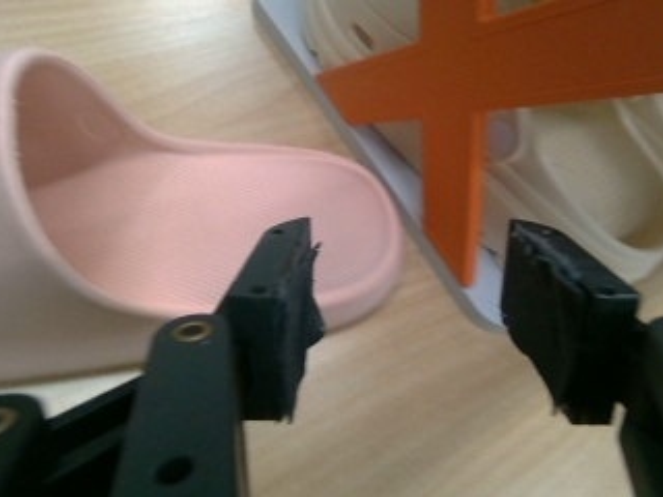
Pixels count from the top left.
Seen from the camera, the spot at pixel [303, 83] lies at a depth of 269 millimeters.
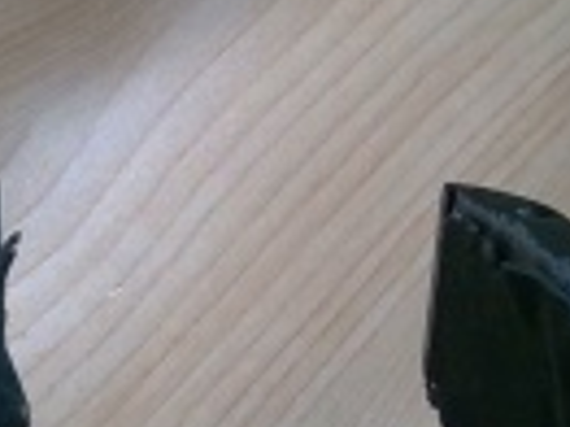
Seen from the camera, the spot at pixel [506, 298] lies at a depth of 92 millimeters.
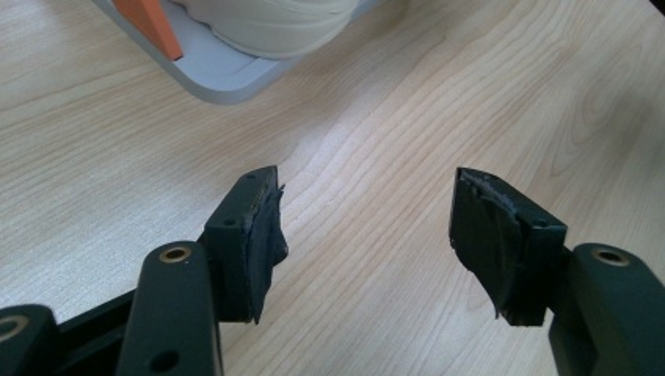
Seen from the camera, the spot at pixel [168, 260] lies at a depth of 68 millimeters.
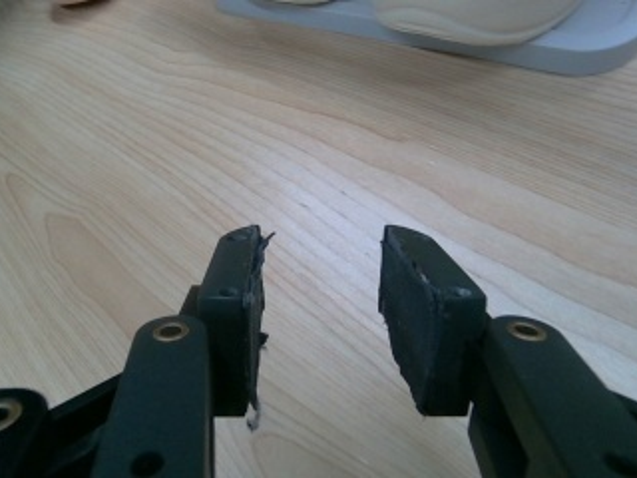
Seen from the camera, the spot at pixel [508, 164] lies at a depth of 171 millimeters.
